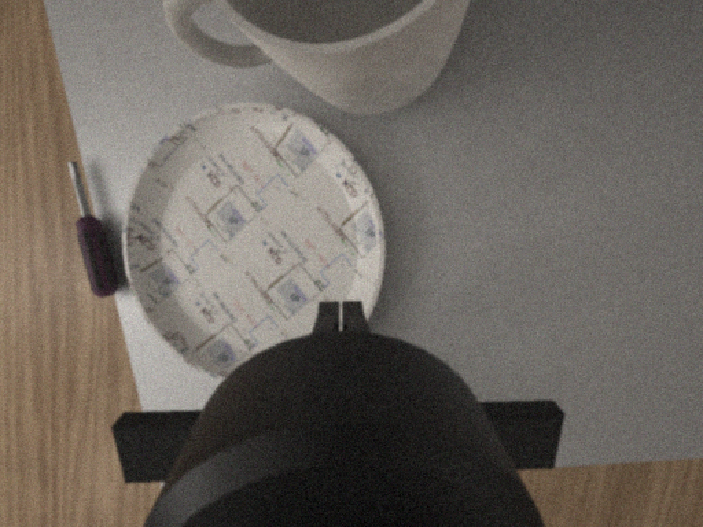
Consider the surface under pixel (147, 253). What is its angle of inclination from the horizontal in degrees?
33 degrees
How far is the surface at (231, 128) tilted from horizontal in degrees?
33 degrees
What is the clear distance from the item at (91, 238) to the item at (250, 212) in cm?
2.0 cm
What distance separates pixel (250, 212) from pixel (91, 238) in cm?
10.2 cm
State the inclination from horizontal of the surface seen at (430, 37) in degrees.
87 degrees
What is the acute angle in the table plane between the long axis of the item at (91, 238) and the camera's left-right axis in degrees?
77 degrees
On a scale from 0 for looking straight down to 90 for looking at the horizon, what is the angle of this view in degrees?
13 degrees
